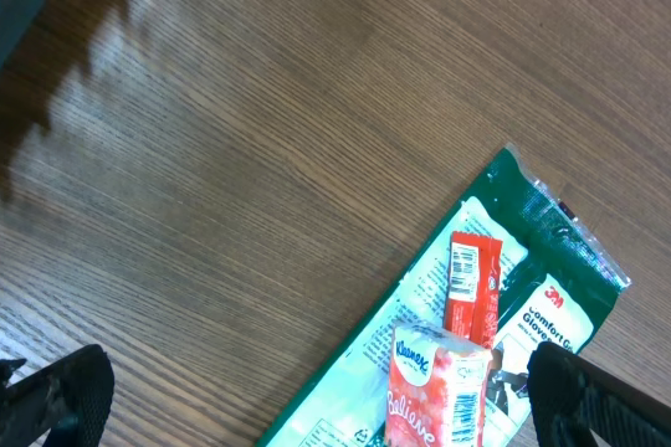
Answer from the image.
[request] In the image, is the package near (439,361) up or down from the red packet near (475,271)?
[reply] down
[request] Is the package to be moved right or left in the image to line up with the gripper, which stays still?
[reply] left
[request] right or left: which way should the red packet be moved, in this photo, to come into line with the gripper?
[reply] left
[request] Quick check: if the gripper pushes 16 cm straight ahead, do the fingertips stop short of the package?
[reply] no
